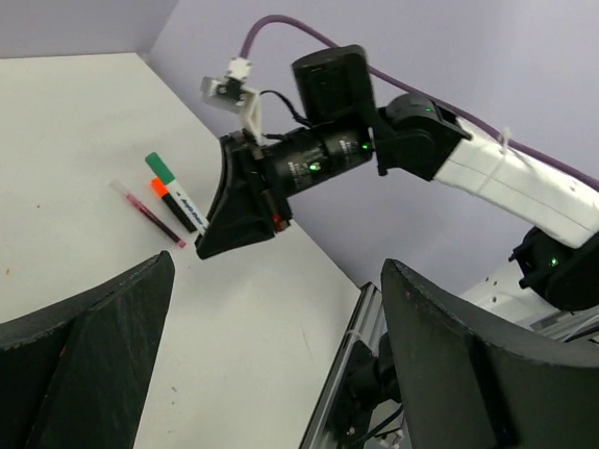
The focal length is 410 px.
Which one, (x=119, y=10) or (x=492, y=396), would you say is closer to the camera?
(x=492, y=396)

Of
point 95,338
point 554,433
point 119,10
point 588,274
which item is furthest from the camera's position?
point 119,10

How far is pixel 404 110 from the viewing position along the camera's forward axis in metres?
0.379

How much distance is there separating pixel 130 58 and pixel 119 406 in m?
0.859

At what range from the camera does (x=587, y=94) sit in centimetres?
66.0

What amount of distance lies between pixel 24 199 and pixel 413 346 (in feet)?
1.741

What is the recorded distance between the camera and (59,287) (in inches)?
18.04

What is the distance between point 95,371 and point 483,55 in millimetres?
758

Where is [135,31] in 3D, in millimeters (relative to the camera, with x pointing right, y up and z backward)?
(-323, 380, -786)

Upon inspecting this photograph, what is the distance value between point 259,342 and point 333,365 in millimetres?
154

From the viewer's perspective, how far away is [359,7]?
2.330ft

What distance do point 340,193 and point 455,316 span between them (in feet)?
2.537

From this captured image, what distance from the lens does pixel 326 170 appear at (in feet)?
1.314

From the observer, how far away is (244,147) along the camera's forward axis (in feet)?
1.196

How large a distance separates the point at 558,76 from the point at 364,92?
1.577 ft

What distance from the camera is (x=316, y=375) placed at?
0.648 meters

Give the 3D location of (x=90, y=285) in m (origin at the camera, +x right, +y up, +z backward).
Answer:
(-0.251, -0.074, -0.483)

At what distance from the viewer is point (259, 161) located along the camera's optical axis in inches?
14.60

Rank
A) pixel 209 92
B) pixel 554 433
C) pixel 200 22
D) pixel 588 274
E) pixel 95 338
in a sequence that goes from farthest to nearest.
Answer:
pixel 200 22 → pixel 588 274 → pixel 209 92 → pixel 95 338 → pixel 554 433

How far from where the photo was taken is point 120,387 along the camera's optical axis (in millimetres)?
105

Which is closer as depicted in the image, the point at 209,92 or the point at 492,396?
the point at 492,396

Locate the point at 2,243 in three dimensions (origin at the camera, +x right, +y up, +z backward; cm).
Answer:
(-32.9, -2.1, -44.3)

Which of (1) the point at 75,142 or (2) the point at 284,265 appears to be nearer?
(1) the point at 75,142
